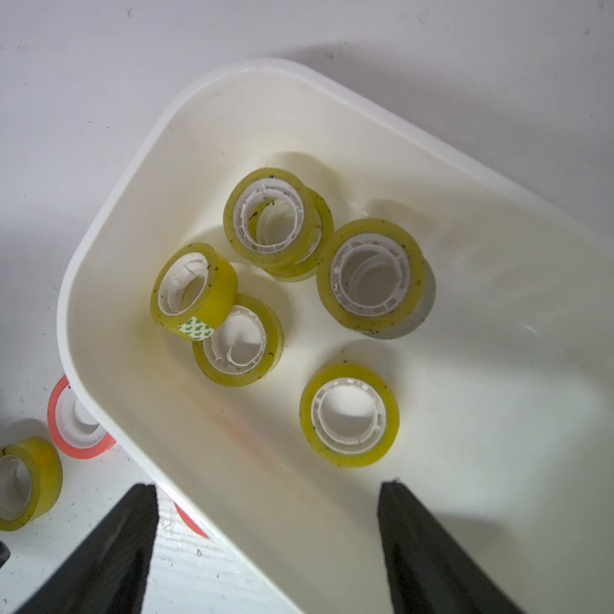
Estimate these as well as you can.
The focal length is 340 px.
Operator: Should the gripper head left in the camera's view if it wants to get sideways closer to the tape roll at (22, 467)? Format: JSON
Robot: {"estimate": "yes"}
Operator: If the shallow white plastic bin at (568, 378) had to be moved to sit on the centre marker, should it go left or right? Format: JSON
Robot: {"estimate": "left"}
